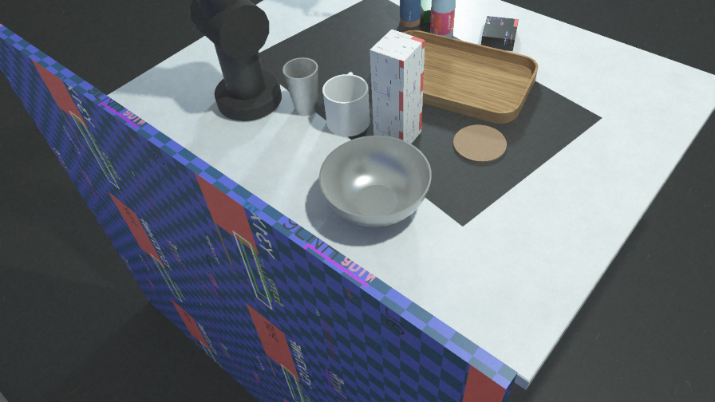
the spot at (115, 208) distance to camera = 1.16m
farther one between the box seen at (499, 33) and the coaster seen at (479, 143) = the box
the bowl seen at (375, 180) or the spot at (409, 33) farther away = the spot at (409, 33)
sensor-to-spot at (400, 196) distance = 1.01m
